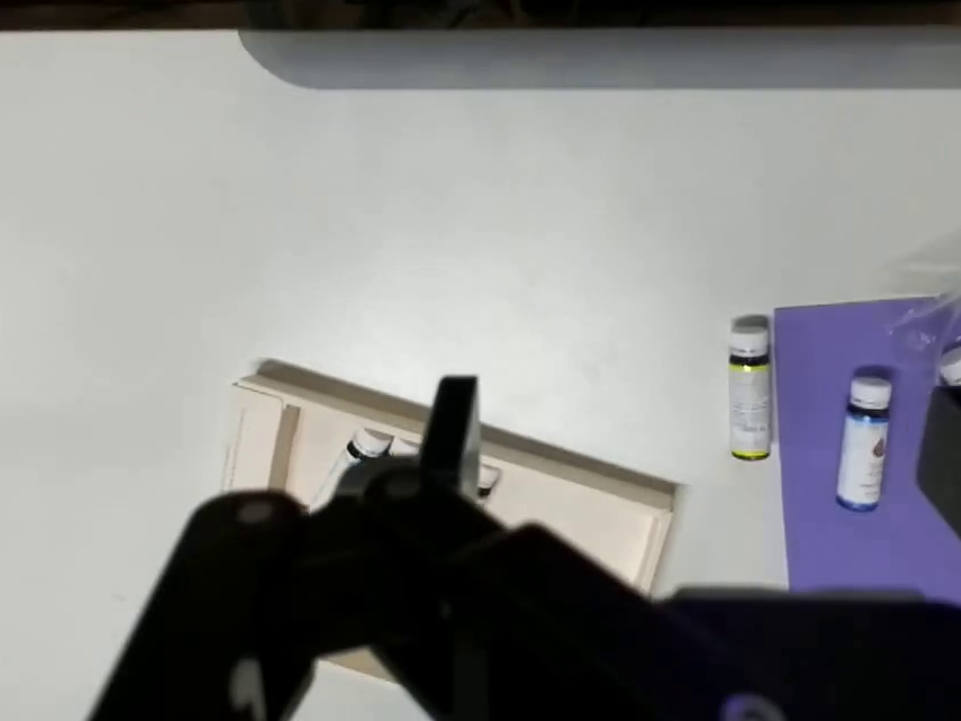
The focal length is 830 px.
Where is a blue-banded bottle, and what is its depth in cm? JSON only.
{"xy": [861, 447], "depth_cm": 48.1}
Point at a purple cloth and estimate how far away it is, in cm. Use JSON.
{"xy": [824, 557], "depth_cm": 52.3}
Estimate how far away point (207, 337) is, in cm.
54.6
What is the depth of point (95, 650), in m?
0.614
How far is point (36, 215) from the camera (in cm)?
54.4
